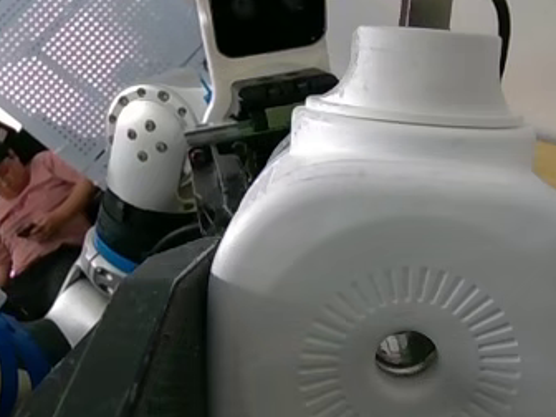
depth reading for the spot at 136,340 - 0.072 m
depth reading for the spot at 214,250 - 0.097 m
camera range to the spot at 518,320 - 0.083 m
range to the spot at 495,202 - 0.081 m
